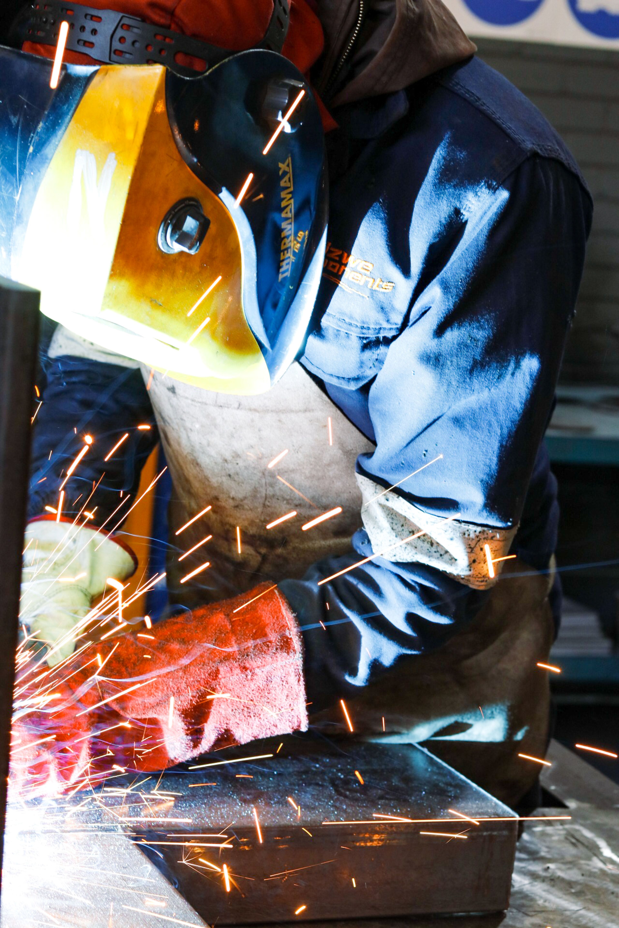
Measured from the camera, the cream colored glove at <66, 580> is 52in away.
Measured from the camera, the leather welding apron is 51in away.
Measured from the camera, the jacket sleeve at <454, 417> is 43in away.
Measured from the camera, the red welding glove at <161, 695> is 44in away.
Measured from the camera, the spot at pixel <58, 399> is 57in away.
Measured from the camera, the blue work jacket is 43in away.
